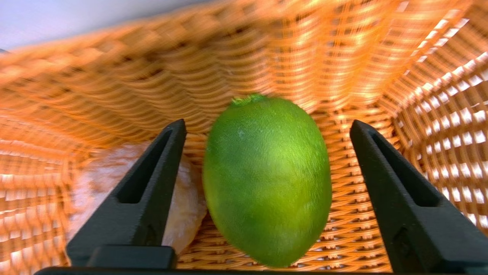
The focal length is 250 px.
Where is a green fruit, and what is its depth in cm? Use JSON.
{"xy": [268, 189], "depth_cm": 10.9}
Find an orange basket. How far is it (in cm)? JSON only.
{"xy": [375, 61], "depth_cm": 14.6}
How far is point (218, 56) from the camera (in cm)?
12.5
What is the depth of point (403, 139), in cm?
16.9
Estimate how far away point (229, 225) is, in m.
0.119
